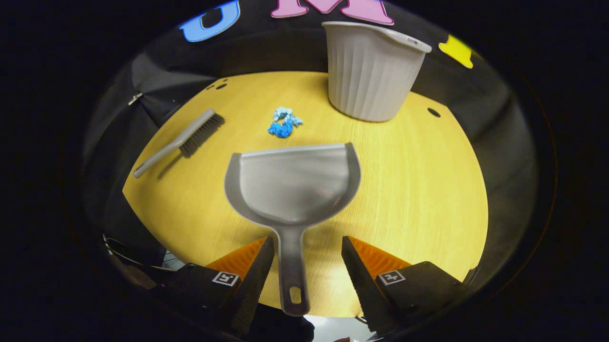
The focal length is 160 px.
I need the actual distance from the point at (399, 139) to the point at (217, 230), not the on-screen one.
~0.417 m

Give an estimate of the distance between the point at (377, 111) and the point at (264, 83).
~0.436 m

What distance separates the point at (377, 111) from the camera?
~0.266 m

closer to camera: the point at (399, 139) or the point at (389, 205)?
The point at (389, 205)

Estimate how far from the lens the point at (377, 74) is.
~0.185 m

